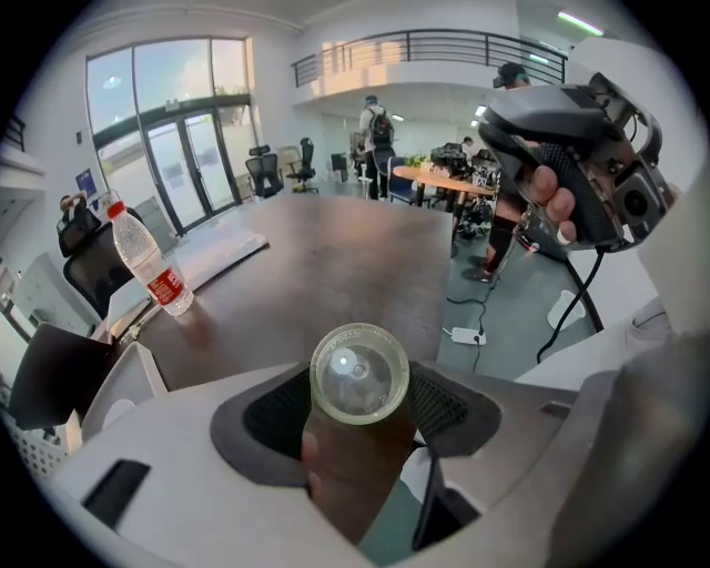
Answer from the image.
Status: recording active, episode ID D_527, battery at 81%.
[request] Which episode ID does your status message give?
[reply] D_527
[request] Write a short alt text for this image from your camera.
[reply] Fisheye view of a dark table in a bright, high-ceilinged room, with people and office chairs in the background.
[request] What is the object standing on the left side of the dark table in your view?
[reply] It is a clear plastic bottle with a red cap.
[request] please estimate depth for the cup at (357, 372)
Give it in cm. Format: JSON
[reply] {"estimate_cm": 9.0}
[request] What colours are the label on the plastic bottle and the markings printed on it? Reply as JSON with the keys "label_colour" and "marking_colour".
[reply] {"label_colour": "red", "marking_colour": "white"}
